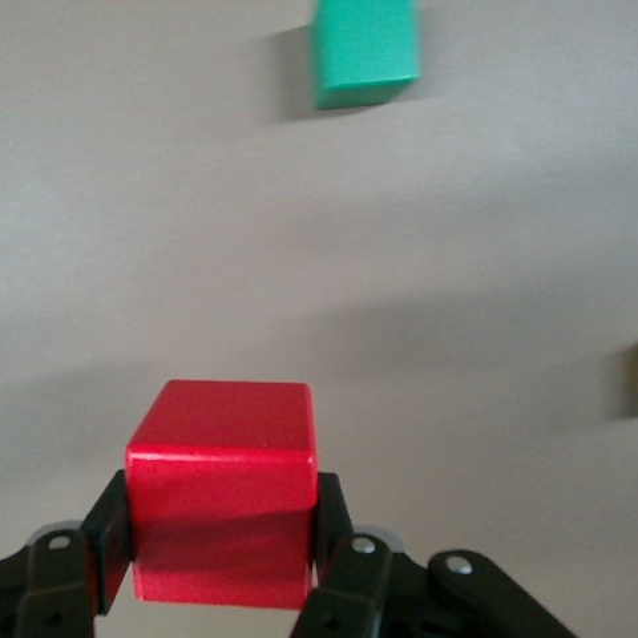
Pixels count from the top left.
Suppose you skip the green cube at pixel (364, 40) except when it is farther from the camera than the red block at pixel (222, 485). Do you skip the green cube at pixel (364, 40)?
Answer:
No.
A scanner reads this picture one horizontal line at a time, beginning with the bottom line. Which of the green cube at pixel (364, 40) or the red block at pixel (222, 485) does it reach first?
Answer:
The red block.
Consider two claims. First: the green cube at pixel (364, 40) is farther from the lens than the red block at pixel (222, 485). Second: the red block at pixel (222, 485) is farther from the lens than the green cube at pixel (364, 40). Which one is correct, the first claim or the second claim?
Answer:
The first claim.
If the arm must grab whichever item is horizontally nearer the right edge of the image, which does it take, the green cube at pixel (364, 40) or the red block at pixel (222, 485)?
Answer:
The green cube.
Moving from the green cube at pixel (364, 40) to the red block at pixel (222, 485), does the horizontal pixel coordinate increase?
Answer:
No.
